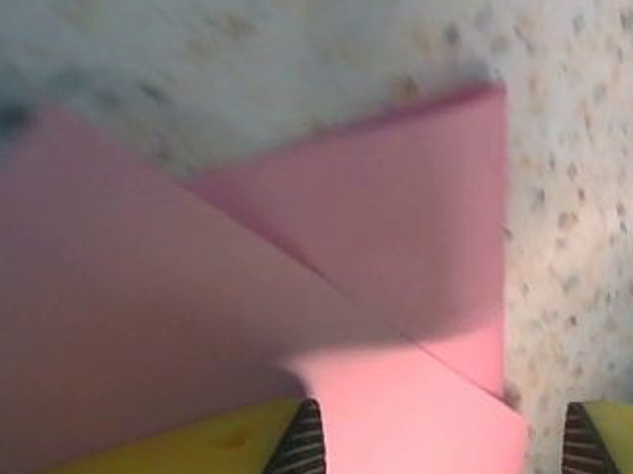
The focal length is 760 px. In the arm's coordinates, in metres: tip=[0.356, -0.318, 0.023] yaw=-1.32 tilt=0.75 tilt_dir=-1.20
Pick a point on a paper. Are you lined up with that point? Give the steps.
Paper: pixel (160, 292)
Spot straight below the gripper: (381, 386)
Offset right in the picture ≈ -0.026 m
Offset up in the picture ≈ 0.026 m
Picture right, in the arm's axes = (cos(yaw), sin(yaw)) = (cos(-1.32), sin(-1.32)) = (0.248, -0.969)
Picture up, in the arm's axes = (-sin(yaw), cos(yaw)) = (0.969, 0.248)
Move = offset right * picture right + offset up * picture up = -0.026 * (0.248, -0.969) + 0.026 * (0.969, 0.248) = (0.019, 0.032) m
Goal = tip + move = (0.356, -0.318) + (0.019, 0.032) = (0.375, -0.286) m
Distance to move = sqrt(0.019^2 + 0.032^2) = 0.037 m
Lined up (within 0.02 m)? 0.037 >= 0.02, so no
